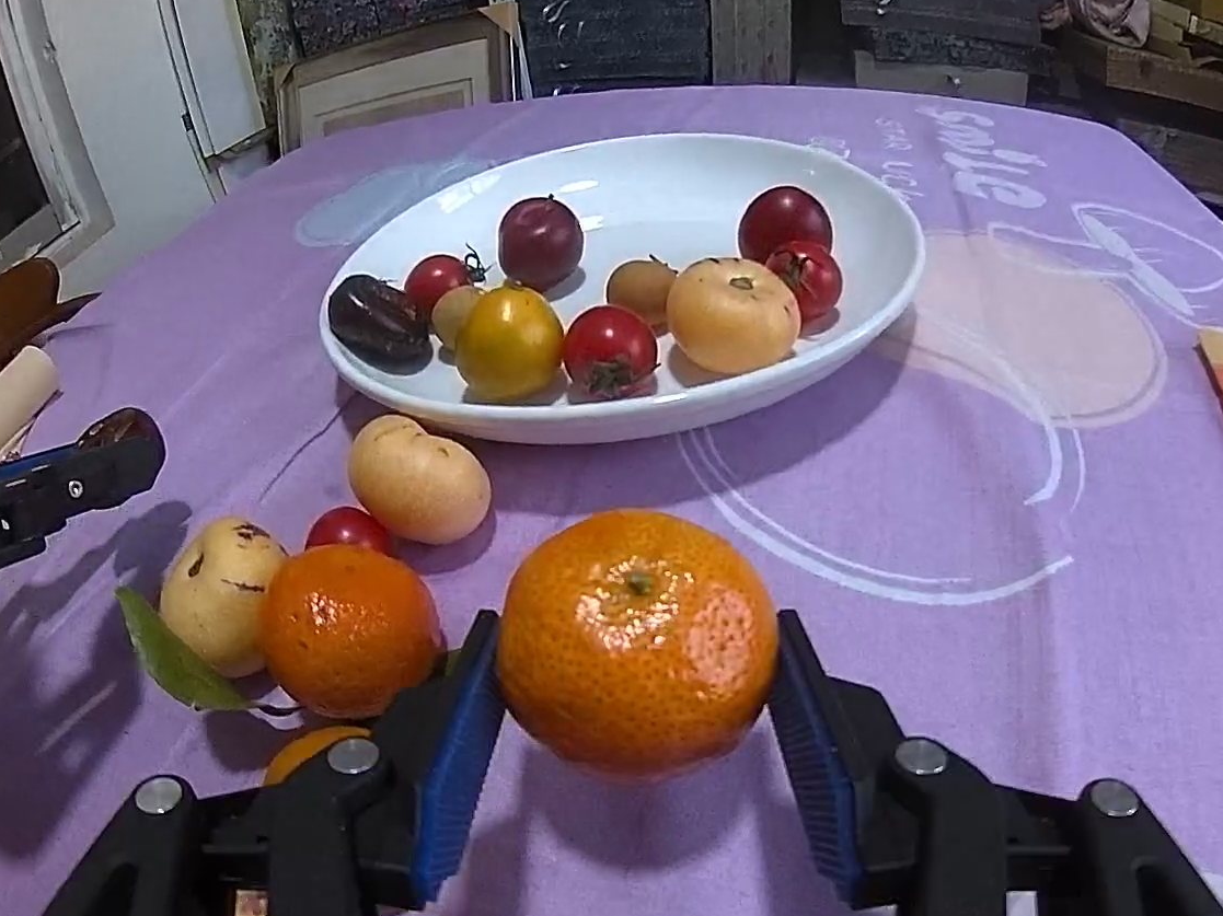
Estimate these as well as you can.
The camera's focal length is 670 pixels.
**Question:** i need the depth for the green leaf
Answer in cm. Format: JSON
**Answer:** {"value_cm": 13.5}

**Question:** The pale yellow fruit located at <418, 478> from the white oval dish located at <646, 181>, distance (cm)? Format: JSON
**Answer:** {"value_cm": 25.1}

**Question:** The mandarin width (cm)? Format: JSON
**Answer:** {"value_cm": 4.4}

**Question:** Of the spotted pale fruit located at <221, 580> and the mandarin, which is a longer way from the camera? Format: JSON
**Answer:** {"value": "spotted pale fruit"}

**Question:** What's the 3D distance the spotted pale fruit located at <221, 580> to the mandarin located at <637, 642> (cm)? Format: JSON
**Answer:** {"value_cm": 12.6}

